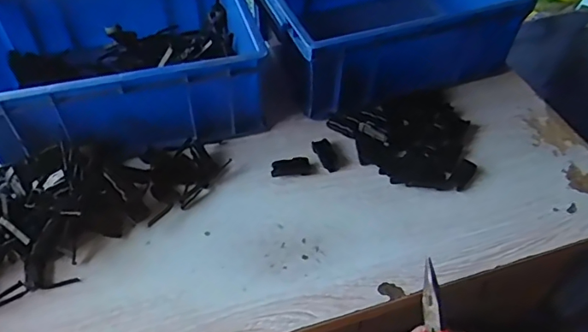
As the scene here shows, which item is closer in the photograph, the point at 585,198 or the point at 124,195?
the point at 124,195

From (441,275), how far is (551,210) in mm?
172

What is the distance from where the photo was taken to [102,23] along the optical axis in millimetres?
757

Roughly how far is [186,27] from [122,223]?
36.8 cm

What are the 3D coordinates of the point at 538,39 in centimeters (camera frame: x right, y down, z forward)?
(47.3, -24.4, 98.3)

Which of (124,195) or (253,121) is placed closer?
(124,195)

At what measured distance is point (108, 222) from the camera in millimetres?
552

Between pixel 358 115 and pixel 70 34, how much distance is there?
0.443 meters

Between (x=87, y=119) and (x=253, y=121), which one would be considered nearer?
(x=87, y=119)

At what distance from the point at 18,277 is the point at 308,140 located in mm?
365

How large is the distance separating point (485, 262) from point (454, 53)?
30.6 centimetres

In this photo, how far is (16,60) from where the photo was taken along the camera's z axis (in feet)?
2.282

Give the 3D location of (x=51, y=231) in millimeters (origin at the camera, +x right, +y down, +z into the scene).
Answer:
(-247, 67, 518)

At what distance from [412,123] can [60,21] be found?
525 millimetres

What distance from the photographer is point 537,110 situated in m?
0.716

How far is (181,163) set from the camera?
613mm

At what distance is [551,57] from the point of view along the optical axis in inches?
38.89

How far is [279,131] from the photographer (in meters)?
0.682

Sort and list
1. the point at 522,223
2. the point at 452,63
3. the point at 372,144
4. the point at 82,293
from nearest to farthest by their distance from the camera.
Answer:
1. the point at 82,293
2. the point at 522,223
3. the point at 372,144
4. the point at 452,63

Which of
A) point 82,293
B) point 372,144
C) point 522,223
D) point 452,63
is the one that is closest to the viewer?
point 82,293

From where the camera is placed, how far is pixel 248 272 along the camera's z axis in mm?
541

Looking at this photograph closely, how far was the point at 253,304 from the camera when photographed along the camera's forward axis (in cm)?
51.6

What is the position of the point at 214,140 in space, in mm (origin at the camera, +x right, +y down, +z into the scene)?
(-103, -33, 663)
